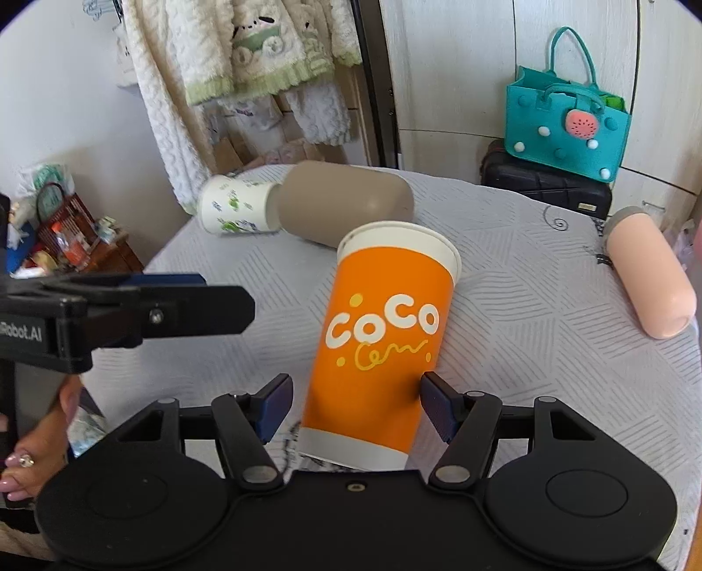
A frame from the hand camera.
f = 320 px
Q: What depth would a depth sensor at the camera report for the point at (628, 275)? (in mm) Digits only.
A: 205
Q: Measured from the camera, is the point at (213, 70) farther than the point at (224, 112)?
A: Nope.
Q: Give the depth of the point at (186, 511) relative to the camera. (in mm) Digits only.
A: 43
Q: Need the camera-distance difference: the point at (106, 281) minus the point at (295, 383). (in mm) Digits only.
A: -71
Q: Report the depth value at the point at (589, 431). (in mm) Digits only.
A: 64
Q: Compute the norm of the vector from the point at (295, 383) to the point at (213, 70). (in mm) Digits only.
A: 603
